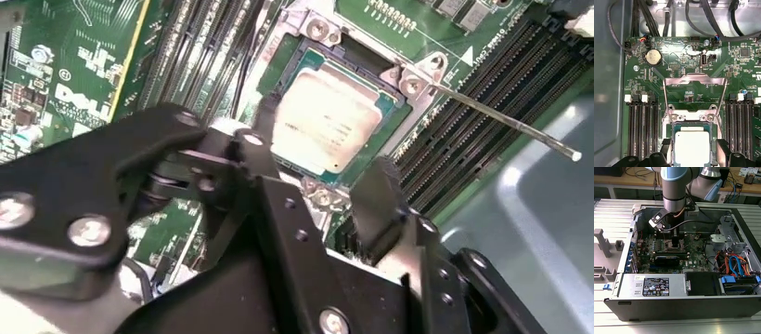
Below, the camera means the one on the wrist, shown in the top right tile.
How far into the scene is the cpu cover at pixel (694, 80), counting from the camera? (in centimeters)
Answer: 17.9 centimeters
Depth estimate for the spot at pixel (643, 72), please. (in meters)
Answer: 0.187 meters
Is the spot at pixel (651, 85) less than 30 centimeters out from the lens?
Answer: yes
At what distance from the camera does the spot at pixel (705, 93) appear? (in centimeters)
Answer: 18.0 centimeters
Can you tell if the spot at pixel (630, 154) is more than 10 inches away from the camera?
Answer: no
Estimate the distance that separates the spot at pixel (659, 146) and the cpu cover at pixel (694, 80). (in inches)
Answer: 3.8 inches
